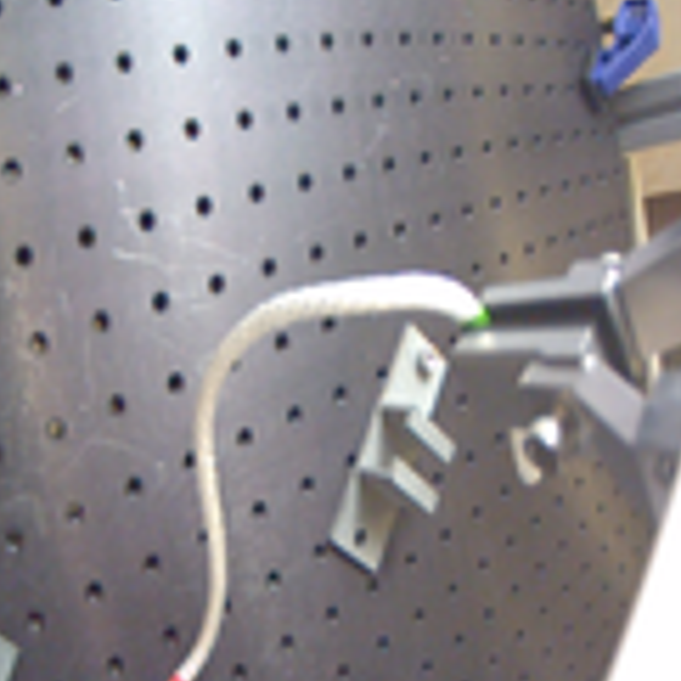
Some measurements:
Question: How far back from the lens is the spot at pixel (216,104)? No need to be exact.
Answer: Around 24 centimeters.

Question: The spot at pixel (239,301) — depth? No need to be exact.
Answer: Looks like 24 centimeters.

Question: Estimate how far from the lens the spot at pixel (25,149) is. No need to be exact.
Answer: It's roughly 19 centimeters from the lens.

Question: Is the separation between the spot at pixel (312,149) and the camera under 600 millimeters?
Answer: Yes

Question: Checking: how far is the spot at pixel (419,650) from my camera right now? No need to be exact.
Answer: 30 centimeters, roughly.

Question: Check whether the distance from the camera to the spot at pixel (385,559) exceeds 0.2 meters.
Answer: Yes

